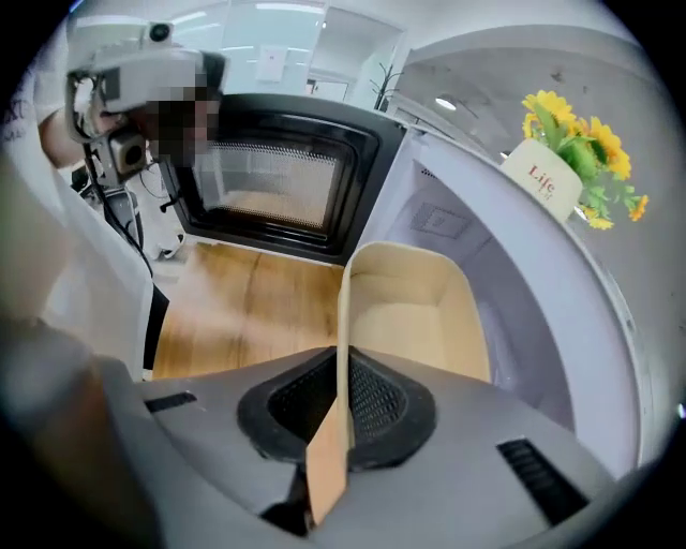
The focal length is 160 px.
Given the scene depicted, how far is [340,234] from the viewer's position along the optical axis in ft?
0.810

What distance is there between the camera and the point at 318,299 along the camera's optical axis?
0.868 ft

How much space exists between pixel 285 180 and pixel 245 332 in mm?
219

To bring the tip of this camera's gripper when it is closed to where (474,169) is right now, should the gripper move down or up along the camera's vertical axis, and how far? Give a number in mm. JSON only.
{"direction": "up", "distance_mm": 124}

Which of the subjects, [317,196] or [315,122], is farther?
[317,196]

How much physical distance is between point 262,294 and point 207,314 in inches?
3.66

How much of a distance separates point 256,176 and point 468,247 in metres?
0.411

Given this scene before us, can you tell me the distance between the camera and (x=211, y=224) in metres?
0.240

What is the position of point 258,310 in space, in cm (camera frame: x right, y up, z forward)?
(-13.1, -5.8, 22.9)

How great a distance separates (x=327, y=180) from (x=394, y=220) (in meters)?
0.104

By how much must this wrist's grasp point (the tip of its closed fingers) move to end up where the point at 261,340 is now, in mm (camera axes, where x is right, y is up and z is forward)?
(-110, -43, 99)

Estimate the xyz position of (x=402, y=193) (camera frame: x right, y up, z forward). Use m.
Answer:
(0.070, 0.094, 0.177)

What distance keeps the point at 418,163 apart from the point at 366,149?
0.058m

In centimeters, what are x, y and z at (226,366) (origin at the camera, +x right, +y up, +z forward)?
(-15.7, -12.6, 17.2)

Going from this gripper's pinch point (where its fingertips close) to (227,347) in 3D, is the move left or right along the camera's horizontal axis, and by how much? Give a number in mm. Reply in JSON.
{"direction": "left", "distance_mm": 155}

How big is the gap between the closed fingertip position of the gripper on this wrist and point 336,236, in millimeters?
184

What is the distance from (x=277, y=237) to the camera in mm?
260

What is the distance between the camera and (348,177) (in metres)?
0.181

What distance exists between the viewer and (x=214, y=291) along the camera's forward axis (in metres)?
0.226

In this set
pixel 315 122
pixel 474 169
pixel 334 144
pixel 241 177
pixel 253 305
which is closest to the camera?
pixel 474 169

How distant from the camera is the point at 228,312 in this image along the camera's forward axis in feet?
0.701

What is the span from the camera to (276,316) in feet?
0.755

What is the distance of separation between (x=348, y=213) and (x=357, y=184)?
44mm

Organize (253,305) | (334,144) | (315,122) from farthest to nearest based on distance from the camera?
(253,305) → (334,144) → (315,122)

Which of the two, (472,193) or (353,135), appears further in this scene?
(353,135)

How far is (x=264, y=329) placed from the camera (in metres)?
0.215
